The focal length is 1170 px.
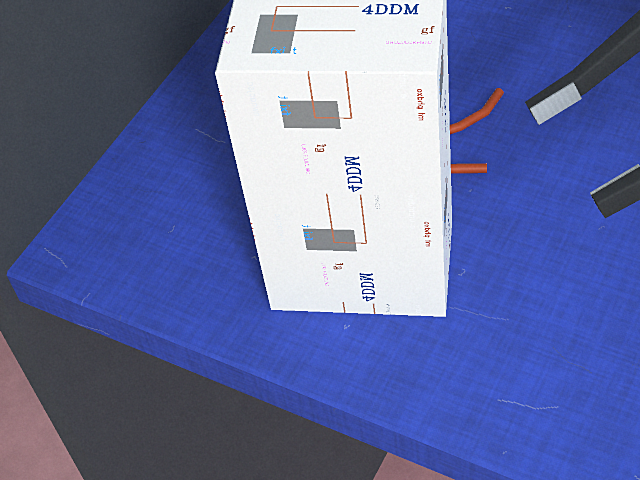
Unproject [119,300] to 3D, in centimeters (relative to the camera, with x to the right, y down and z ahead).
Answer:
(-11.5, 3.5, 66.9)

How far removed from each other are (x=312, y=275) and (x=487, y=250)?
109mm

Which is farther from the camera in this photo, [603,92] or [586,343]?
[603,92]

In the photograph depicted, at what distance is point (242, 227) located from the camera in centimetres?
69.4

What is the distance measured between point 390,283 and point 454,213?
85 mm

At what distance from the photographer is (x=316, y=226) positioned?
0.590 m

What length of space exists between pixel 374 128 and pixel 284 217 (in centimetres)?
8.2

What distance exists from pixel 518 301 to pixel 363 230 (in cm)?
10.9

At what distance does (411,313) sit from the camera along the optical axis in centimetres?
63.9

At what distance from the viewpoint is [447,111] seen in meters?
0.592

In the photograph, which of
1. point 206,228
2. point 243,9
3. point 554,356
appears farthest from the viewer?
point 206,228

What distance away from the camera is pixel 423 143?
533mm

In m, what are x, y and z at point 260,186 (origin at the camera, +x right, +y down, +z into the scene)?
(-0.029, -0.026, 0.570)

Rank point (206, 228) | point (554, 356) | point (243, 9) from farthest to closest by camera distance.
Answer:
point (206, 228) → point (554, 356) → point (243, 9)

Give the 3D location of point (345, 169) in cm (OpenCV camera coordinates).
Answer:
(1.2, -3.3, 55.3)

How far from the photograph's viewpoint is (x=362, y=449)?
147.5cm

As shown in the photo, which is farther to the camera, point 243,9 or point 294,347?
point 294,347

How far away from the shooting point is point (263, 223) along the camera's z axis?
1.945ft

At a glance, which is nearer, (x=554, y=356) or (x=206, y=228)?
(x=554, y=356)

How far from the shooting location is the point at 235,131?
21.32 inches

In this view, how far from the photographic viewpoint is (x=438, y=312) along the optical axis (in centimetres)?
63.5

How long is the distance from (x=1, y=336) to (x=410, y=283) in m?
1.286

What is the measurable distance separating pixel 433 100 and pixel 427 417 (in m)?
0.177
